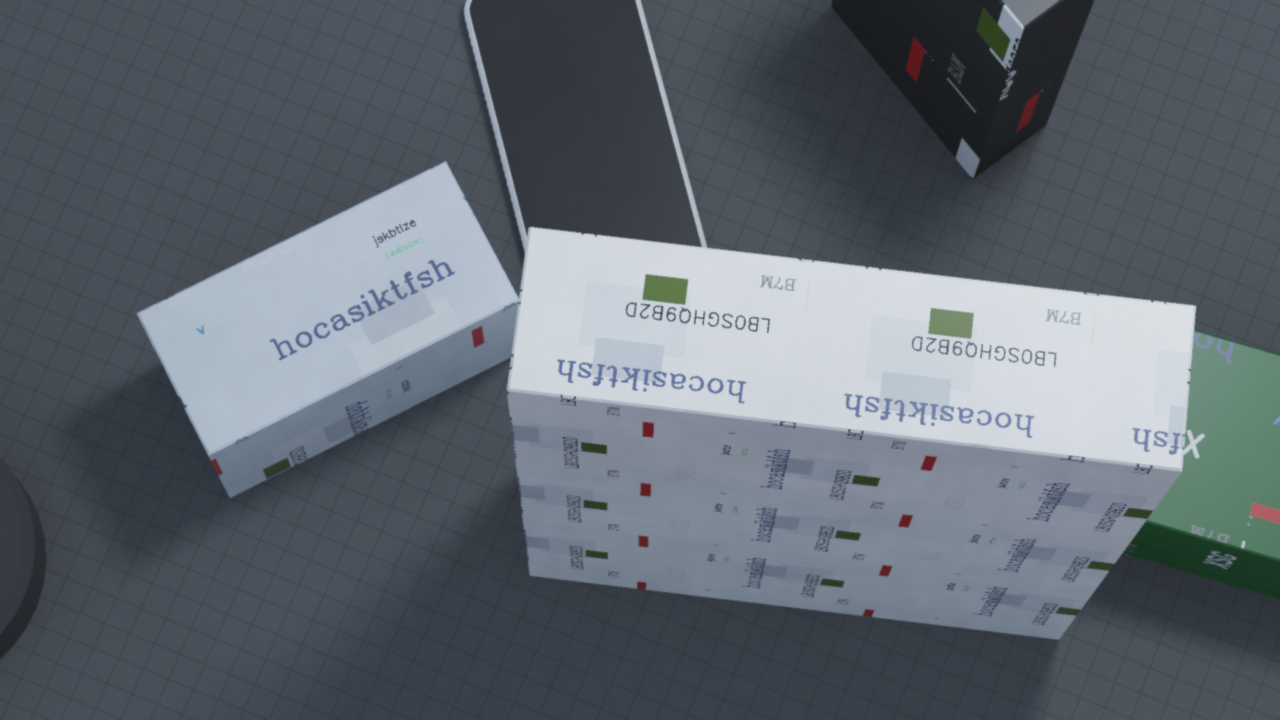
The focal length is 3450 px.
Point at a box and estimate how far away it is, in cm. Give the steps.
Position in the image: (336, 329)
Edges: (183, 405), (492, 250)
Size in pixels = sqrt((492 - 183)**2 + (405 - 250)**2) = 346 px
Actual size ~ 12.9 cm
Distance = focal length * actual size / size in pixels = 3450 * 12.9 / 346 = 128.6 cm
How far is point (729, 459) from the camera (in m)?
1.10
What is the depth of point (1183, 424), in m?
1.05
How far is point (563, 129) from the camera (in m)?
1.37
